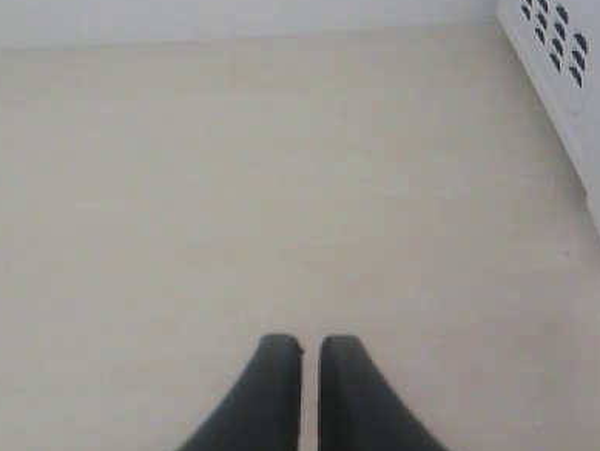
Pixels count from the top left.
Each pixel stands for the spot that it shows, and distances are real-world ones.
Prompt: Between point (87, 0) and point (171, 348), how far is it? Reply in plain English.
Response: distance from point (171, 348) to point (87, 0) is roughly 338 millimeters

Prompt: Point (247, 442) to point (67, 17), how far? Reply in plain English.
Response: The distance from point (247, 442) to point (67, 17) is 569 millimeters.

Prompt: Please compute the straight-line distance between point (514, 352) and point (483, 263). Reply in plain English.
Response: Straight-line distance, point (514, 352) to point (483, 263): 59 millimeters.

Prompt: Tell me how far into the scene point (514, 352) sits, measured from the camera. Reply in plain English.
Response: The camera is separated from point (514, 352) by 334 millimeters.

